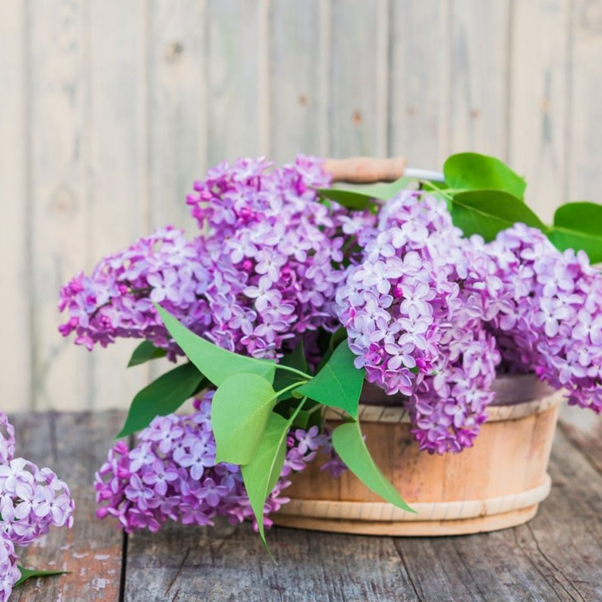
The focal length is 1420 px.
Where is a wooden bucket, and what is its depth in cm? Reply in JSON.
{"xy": [436, 478], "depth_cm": 92.9}
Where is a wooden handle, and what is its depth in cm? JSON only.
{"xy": [366, 169], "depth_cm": 103.1}
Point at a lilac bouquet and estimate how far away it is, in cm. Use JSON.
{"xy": [337, 326], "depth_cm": 91.3}
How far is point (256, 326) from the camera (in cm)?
88.0
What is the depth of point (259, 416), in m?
0.81
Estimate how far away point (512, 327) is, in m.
0.91
